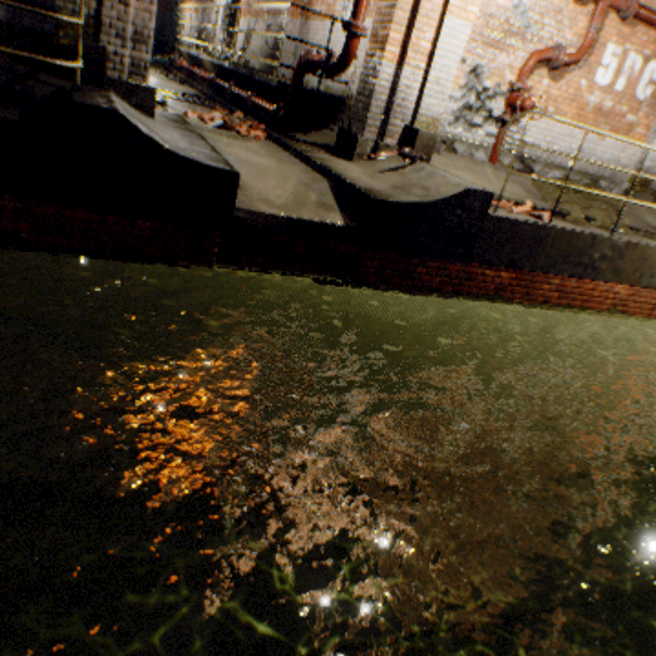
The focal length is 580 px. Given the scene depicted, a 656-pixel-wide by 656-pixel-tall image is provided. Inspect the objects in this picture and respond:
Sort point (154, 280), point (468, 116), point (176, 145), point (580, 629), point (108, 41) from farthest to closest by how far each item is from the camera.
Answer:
point (468, 116) > point (580, 629) > point (108, 41) > point (176, 145) > point (154, 280)

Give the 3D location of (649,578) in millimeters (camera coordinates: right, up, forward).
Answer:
(5475, -4285, 9667)

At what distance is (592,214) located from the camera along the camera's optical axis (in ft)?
31.9

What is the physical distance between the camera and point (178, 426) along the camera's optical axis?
7.62m

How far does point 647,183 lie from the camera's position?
11.4m

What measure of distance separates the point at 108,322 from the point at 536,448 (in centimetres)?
771

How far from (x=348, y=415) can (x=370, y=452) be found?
2.93ft

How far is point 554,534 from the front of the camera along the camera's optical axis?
9.81 meters

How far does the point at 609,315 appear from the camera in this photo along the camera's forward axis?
31.1 feet

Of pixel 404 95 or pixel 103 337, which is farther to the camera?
pixel 404 95

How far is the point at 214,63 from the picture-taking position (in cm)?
1589

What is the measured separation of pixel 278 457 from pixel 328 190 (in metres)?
3.94

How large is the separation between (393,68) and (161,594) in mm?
7961

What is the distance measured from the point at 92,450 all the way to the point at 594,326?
7.88 m

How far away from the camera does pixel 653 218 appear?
36.8 ft

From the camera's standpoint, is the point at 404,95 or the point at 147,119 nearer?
the point at 147,119

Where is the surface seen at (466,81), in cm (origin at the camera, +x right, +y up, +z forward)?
(217, 384, 938)

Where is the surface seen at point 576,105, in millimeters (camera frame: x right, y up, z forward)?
(4288, 3820, 10280)

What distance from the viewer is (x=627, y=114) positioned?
10.7m

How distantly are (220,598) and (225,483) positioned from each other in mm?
1525

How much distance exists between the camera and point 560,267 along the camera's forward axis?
8675mm

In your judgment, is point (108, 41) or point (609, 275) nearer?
point (108, 41)

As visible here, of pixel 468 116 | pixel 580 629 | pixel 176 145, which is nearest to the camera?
pixel 176 145
